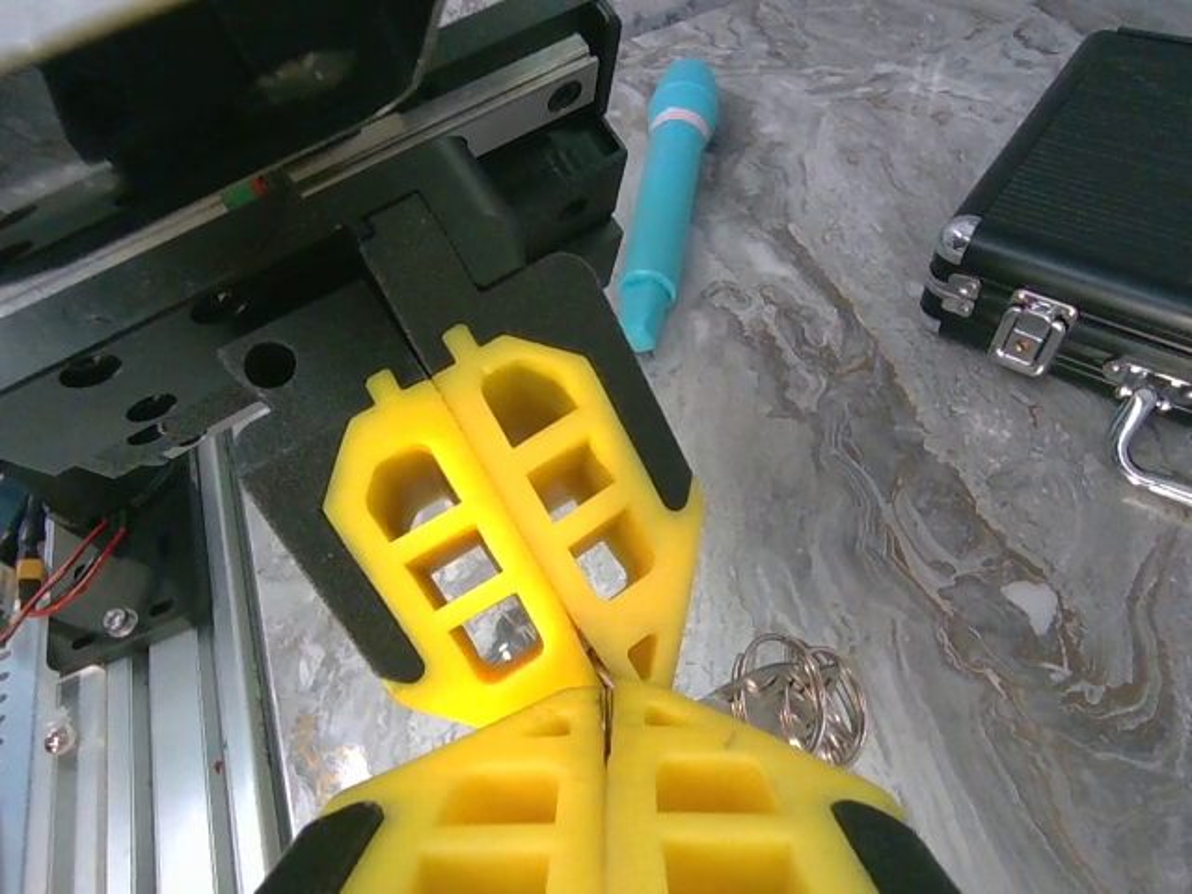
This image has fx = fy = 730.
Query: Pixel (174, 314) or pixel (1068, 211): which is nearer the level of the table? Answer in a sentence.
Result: The one that's lower is pixel (1068, 211).
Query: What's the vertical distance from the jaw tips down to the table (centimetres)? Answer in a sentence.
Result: The tool tip's height over the table is 18.8 cm.
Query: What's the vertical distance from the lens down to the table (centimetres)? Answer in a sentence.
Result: The camera is 28.3 cm above the table.
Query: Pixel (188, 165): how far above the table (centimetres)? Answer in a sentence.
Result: Measured up from the table, pixel (188, 165) is at 24.3 cm.
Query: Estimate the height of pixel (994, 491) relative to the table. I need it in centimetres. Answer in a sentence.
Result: Relative to the table, the height of pixel (994, 491) is 0.0 cm.
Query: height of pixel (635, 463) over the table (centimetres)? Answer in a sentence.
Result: Relative to the table, the height of pixel (635, 463) is 20.1 cm.
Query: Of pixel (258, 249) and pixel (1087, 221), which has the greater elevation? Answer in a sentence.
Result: Of pixel (258, 249) and pixel (1087, 221), pixel (258, 249) is higher.
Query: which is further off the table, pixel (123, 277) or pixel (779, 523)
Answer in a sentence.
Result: Of pixel (123, 277) and pixel (779, 523), pixel (123, 277) is higher.
